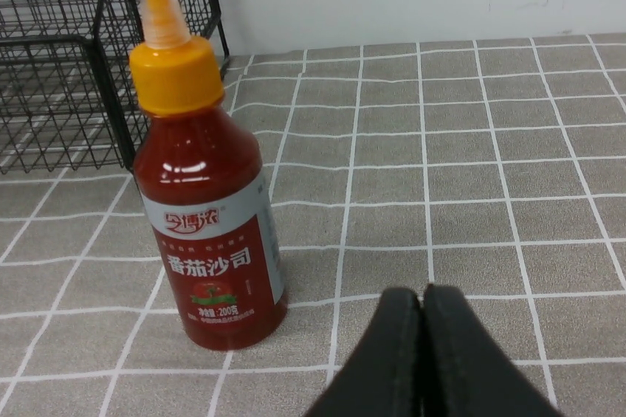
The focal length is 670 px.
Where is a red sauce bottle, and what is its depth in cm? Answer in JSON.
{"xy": [208, 211], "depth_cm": 27.8}
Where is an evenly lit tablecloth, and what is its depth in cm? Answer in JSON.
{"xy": [577, 181], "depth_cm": 42.4}
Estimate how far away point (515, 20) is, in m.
0.585
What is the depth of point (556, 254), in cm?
37.1
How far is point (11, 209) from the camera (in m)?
0.421
